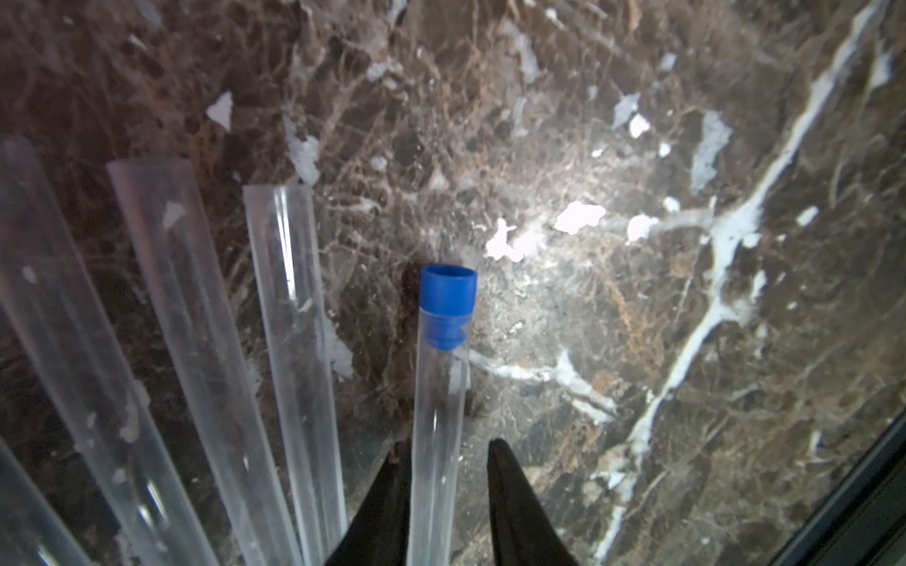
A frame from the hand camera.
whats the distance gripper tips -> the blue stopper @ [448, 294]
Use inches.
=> 1.8 in
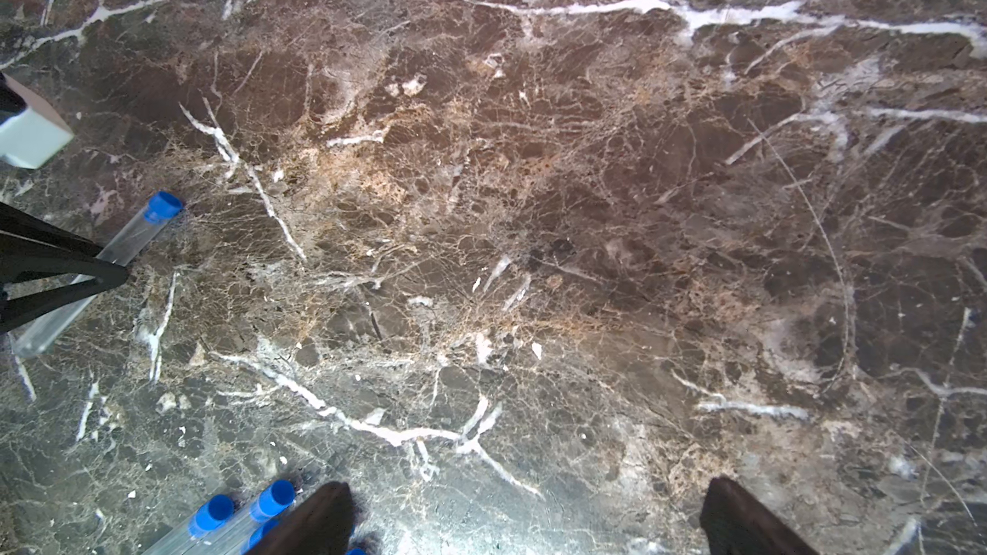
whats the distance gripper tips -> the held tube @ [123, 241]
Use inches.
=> 13.1 in
